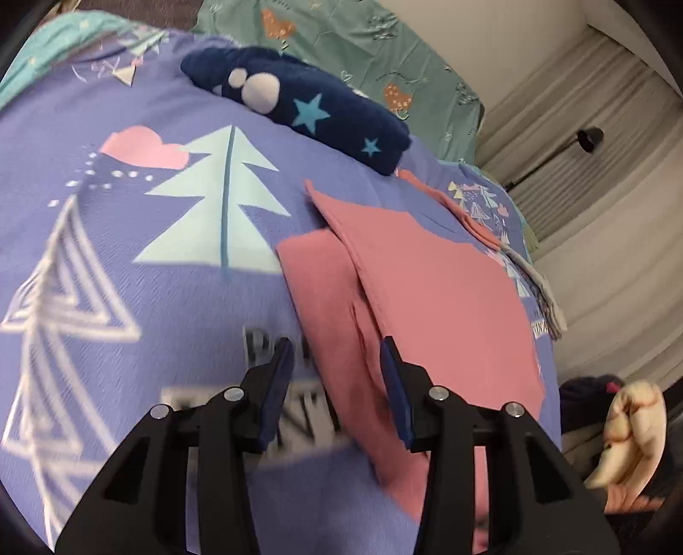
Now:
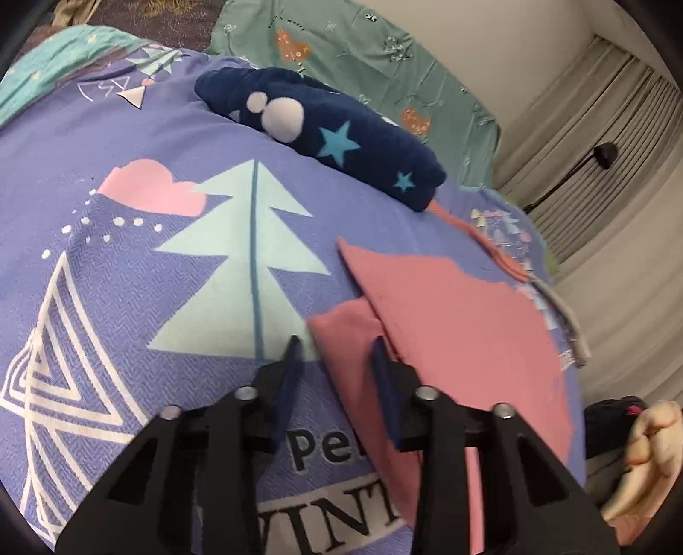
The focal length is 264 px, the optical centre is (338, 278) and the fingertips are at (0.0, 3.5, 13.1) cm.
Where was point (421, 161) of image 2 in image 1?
[387, 128]
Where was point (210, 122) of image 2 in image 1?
[194, 95]
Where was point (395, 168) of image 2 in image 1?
[362, 135]
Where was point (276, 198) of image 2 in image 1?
[249, 156]
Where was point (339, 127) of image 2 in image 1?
[312, 98]
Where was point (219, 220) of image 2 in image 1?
[198, 172]
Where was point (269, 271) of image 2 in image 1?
[238, 207]
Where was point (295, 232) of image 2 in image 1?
[263, 181]
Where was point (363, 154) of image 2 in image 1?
[333, 123]
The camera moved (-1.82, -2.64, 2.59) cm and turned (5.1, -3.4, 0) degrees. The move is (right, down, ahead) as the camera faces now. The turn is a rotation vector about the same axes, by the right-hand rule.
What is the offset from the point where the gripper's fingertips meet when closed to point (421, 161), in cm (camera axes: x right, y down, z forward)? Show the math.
In image 1: (387, 128)
Lens distortion: too large to triangulate
Estimated depth ≈ 28.9 cm
Right of the camera ≈ 10.2 cm
Down from the camera ≈ -14.4 cm
From the fingertips = (right, down, depth) - fingertips = (10.2, -14.4, 28.9) - (0.0, 3.5, 13.1) = (10.2, -17.9, 15.8) cm
Between the fingers? no
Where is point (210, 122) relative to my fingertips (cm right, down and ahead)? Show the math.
In image 1: (194, 95)
Lens distortion: too large to triangulate
Estimated depth ≈ 21.0 cm
Right of the camera ≈ -12.9 cm
Down from the camera ≈ -15.8 cm
From the fingertips = (right, down, depth) - fingertips = (-12.9, -15.8, 21.0) - (0.0, 3.5, 13.1) = (-12.9, -19.3, 7.9) cm
Between the fingers? no
